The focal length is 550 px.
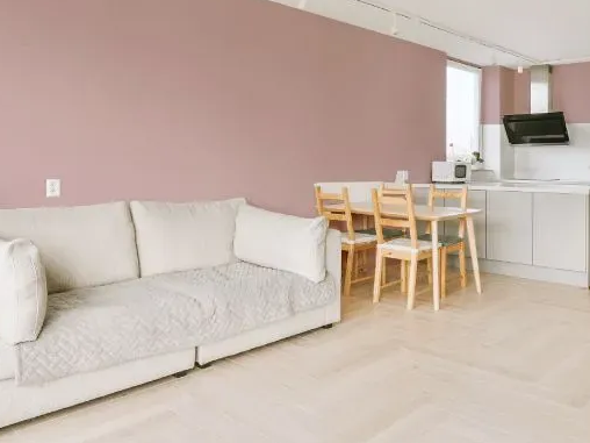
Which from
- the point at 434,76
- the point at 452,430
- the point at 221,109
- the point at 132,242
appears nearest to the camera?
the point at 452,430

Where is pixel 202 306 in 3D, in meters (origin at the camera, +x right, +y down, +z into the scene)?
(-0.46, 0.43, 2.92)

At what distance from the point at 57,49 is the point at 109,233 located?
1144mm

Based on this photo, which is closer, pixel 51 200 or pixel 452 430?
pixel 452 430

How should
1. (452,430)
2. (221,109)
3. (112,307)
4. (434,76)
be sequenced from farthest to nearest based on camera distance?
(434,76) → (221,109) → (112,307) → (452,430)

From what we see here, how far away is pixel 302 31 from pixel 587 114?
4268mm

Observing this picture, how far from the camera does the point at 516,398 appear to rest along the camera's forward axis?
8.33 feet

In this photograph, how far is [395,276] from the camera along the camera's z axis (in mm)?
5248

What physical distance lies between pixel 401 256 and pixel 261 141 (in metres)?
1.43

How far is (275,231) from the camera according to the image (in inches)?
142

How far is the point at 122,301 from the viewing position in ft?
9.18

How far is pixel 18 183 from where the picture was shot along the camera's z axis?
10.7 ft

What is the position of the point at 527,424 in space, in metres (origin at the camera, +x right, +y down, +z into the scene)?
(0.96, 0.83, 2.29)

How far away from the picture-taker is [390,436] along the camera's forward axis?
2.23 meters

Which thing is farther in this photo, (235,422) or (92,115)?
(92,115)

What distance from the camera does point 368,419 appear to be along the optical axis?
237 cm

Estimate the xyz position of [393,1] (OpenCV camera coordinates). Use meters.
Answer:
(0.82, -1.82, 4.43)

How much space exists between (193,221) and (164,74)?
41.1 inches

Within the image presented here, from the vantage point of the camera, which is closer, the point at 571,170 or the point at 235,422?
the point at 235,422

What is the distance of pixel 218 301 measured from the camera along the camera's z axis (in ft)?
9.78

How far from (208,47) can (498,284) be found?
3.12 metres

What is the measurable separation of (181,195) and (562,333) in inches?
106

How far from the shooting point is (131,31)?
143 inches
